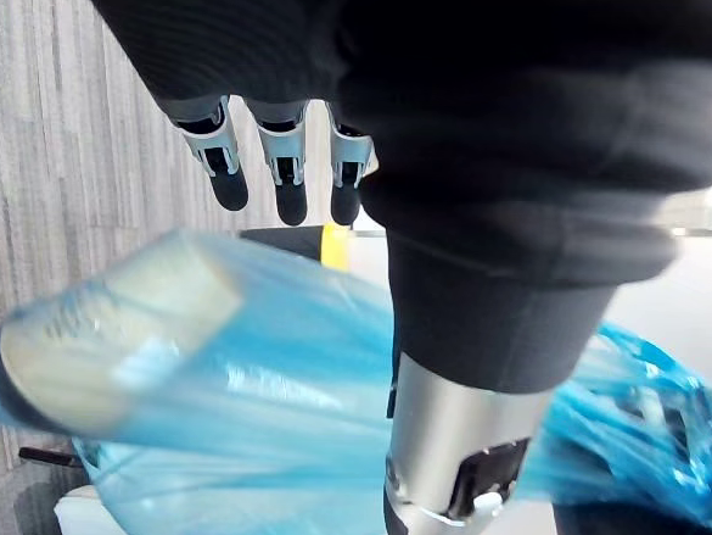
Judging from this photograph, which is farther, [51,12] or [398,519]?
[51,12]

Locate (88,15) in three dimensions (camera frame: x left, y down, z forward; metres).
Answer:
(0.539, -0.507, 0.754)

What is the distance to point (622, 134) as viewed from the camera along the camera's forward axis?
4.7 centimetres

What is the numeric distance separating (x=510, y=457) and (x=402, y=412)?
0.023 m

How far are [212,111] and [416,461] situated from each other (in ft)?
0.353

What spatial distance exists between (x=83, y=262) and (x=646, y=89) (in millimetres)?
938

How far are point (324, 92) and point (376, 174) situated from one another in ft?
0.063

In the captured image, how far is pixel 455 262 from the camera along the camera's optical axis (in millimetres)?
60

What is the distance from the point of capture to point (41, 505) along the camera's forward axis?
2.286 feet

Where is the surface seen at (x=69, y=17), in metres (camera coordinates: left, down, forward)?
(0.547, -0.477, 0.716)

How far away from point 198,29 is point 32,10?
35.11 inches

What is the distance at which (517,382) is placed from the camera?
0.066m

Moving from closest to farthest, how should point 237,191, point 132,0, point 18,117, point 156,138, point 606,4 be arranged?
1. point 606,4
2. point 132,0
3. point 237,191
4. point 18,117
5. point 156,138

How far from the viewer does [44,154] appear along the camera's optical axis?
686 mm

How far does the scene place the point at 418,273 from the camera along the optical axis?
6.6 cm

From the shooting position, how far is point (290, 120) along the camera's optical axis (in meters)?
0.144

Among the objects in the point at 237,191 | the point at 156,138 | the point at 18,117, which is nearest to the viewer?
the point at 237,191

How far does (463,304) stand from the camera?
0.063 metres

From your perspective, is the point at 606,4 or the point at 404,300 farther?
the point at 404,300

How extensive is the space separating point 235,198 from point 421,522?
0.507 feet

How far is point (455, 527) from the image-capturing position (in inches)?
3.08

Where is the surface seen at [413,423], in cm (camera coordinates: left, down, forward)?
(-1.2, 3.4, 7.9)
